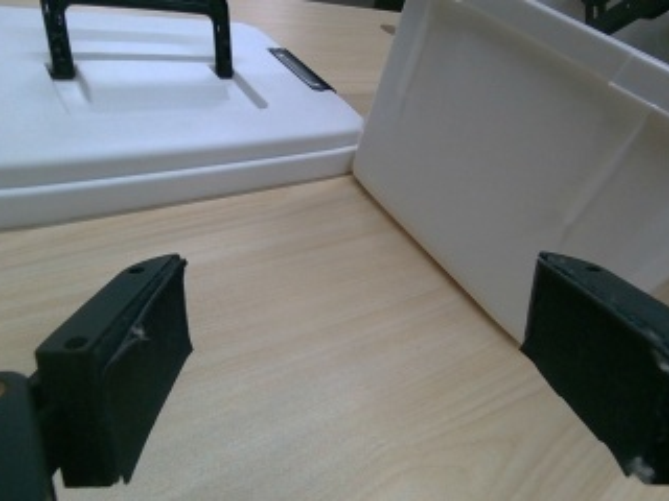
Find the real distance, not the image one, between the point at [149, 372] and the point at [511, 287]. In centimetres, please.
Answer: 18.4 centimetres
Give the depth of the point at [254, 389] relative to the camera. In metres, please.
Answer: 0.173 metres
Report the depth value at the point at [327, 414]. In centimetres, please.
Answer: 17.5 centimetres
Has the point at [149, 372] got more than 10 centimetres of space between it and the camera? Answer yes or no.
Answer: No
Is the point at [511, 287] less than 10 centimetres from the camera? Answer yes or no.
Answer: No
